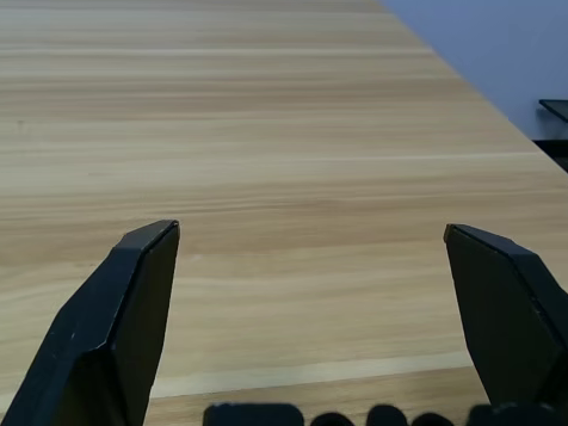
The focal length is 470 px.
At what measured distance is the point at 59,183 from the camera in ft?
0.88

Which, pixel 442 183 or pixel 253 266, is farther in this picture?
pixel 442 183

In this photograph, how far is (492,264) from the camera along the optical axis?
0.11m

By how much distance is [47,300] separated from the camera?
0.690 ft

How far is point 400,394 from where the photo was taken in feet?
0.60

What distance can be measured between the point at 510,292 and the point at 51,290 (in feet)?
0.64

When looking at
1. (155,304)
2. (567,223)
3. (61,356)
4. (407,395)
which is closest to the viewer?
(61,356)

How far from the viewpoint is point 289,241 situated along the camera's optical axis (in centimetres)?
24.2

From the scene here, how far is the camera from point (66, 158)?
28.0 cm

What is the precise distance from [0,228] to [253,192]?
0.14 m

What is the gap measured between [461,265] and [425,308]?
4.01 inches

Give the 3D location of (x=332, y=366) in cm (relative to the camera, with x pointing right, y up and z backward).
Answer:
(2.0, -6.3, -19.1)

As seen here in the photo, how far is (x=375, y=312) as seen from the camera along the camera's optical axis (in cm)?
21.4

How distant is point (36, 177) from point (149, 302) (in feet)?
0.68

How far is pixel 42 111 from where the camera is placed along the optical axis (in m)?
0.31

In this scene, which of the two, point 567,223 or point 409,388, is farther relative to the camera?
point 567,223

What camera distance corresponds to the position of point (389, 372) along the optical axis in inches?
7.52

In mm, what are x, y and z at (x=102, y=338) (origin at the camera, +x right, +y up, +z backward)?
(-31, -21, -78)

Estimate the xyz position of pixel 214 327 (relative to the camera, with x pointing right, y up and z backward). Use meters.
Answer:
(-0.030, -0.049, -0.202)

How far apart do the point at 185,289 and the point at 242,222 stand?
0.167ft

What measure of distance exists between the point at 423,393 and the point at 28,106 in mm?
301

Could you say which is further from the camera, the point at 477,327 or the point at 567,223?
the point at 567,223

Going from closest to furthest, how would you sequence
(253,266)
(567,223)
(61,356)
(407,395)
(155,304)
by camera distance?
(61,356) < (155,304) < (407,395) < (253,266) < (567,223)
